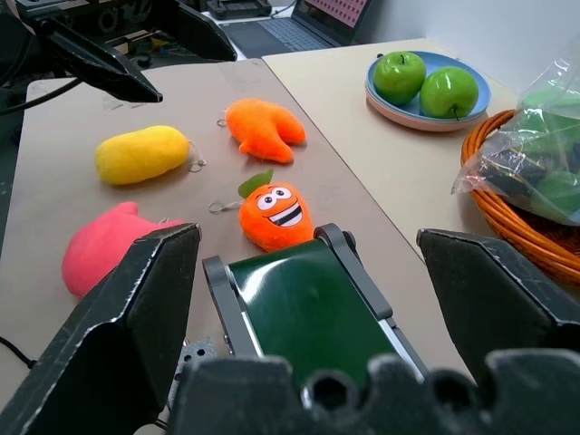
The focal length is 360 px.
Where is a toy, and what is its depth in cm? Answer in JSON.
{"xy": [143, 152], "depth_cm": 39.2}
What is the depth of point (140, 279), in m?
0.064
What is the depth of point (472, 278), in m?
0.077
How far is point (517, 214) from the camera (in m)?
0.352
